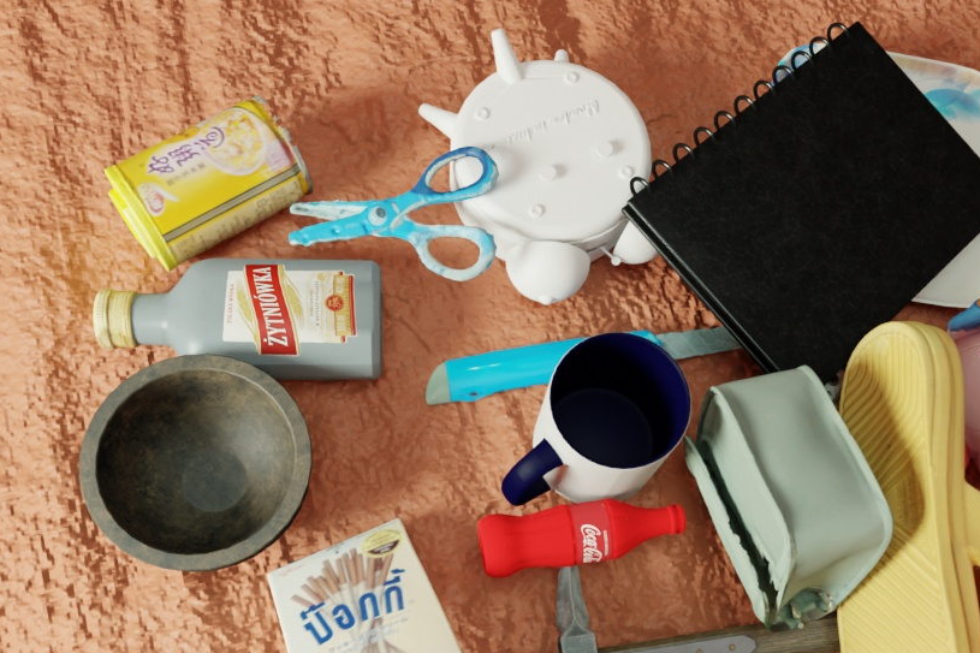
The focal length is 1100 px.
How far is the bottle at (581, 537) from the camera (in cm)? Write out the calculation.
Edge pixels: (479, 546), (686, 519)
Actual size ≈ 12.0 cm
Apparent size = √((686 − 479)² + (546 − 519)²) = 209 px
Depth = focal length × actual size / apparent size = 1100 × 12.0 / 209 = 63.2 cm
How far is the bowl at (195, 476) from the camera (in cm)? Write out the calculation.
Edge pixels: (77, 464), (311, 464)
Actual size ≈ 13.2 cm
Apparent size = 311 − 77 = 234 px
Depth = focal length × actual size / apparent size = 1100 × 13.2 / 234 = 62.1 cm
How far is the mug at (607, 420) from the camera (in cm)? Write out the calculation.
Edge pixels: (507, 500), (675, 360)
Actual size ≈ 12.6 cm
Apparent size = √((675 − 507)² + (500 − 360)²) = 219 px
Depth = focal length × actual size / apparent size = 1100 × 12.6 / 219 = 63.3 cm
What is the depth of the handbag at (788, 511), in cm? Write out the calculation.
Edge pixels: (728, 382), (835, 609)
Actual size ≈ 14.2 cm
Apparent size = √((835 − 728)² + (609 − 382)²) = 251 px
Depth = focal length × actual size / apparent size = 1100 × 14.2 / 251 = 62.2 cm
